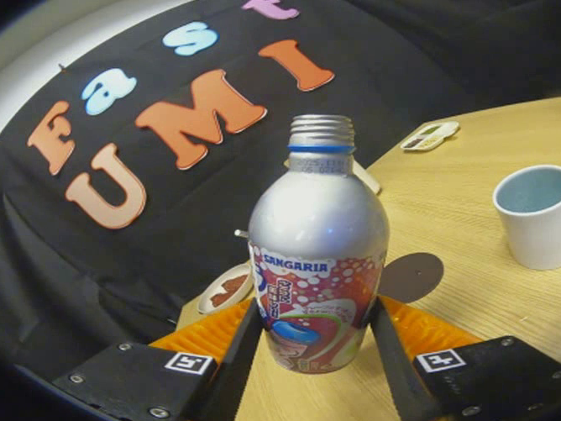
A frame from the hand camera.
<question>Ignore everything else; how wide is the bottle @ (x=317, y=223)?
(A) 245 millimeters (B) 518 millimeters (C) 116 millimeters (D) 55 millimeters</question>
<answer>(D) 55 millimeters</answer>
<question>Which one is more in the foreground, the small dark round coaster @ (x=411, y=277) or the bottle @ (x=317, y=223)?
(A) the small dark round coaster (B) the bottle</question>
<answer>(B) the bottle</answer>
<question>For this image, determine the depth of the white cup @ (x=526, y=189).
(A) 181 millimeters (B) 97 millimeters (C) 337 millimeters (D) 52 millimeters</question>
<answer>(A) 181 millimeters</answer>
